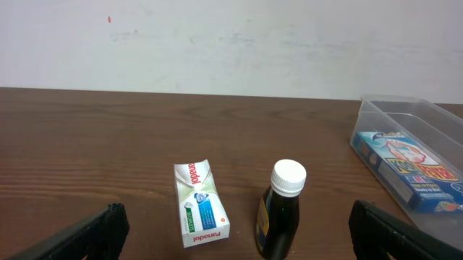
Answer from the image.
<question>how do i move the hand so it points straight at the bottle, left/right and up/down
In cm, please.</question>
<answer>4.2 cm right, then 10.4 cm down</answer>
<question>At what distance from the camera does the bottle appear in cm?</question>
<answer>22.1 cm</answer>
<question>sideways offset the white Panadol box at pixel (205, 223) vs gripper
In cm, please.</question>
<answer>2.9 cm left</answer>
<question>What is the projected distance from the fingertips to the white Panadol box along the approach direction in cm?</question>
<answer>10.9 cm</answer>
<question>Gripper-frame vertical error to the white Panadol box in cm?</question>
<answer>12.5 cm down</answer>
